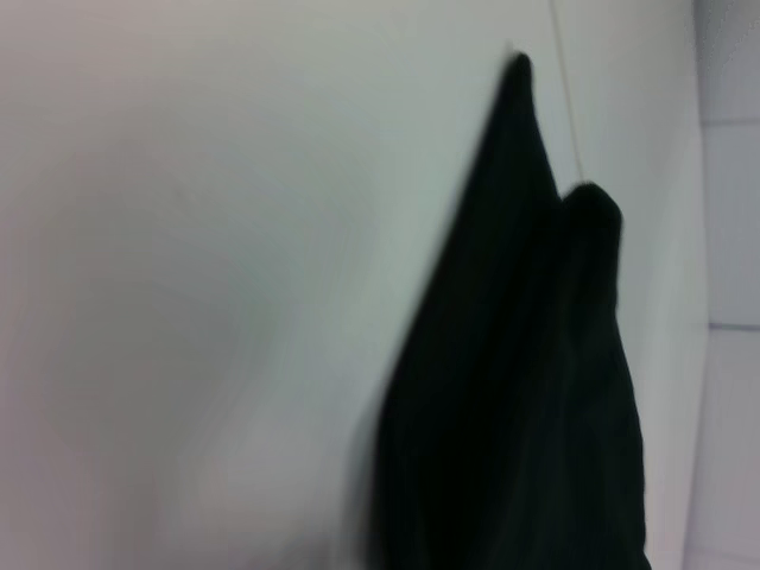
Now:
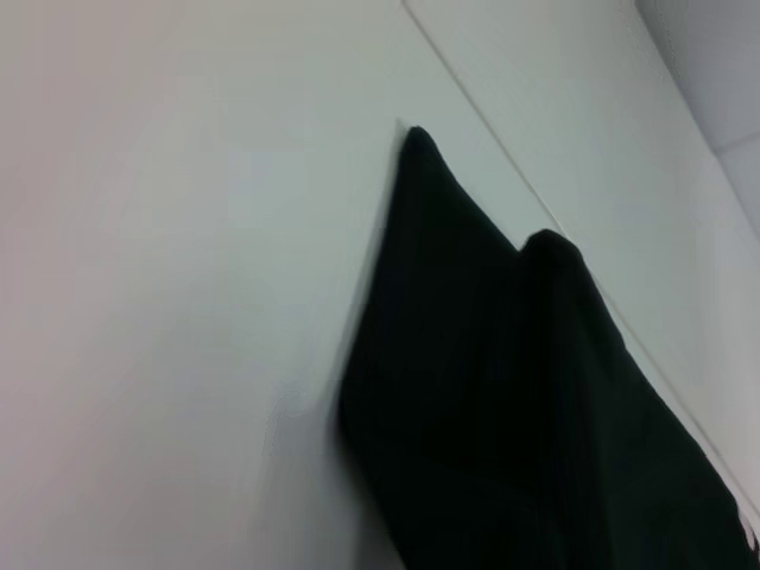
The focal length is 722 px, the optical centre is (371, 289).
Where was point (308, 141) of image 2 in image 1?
out of view
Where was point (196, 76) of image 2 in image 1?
out of view
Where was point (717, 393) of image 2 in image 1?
[631, 322]
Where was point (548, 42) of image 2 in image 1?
out of view
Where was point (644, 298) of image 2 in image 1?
hidden
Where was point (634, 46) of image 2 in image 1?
out of view
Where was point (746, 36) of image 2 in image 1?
out of view
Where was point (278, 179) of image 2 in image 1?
out of view
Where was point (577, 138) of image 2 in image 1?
[608, 18]
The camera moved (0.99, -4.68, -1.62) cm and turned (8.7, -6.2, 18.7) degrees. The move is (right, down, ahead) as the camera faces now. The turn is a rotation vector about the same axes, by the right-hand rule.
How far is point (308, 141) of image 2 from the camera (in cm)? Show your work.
In image 1: out of view, so can't triangulate
Estimated depth ≈ 22.9 cm
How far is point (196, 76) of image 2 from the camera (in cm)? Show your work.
In image 1: out of view, so can't triangulate
Estimated depth ≈ 19.7 cm
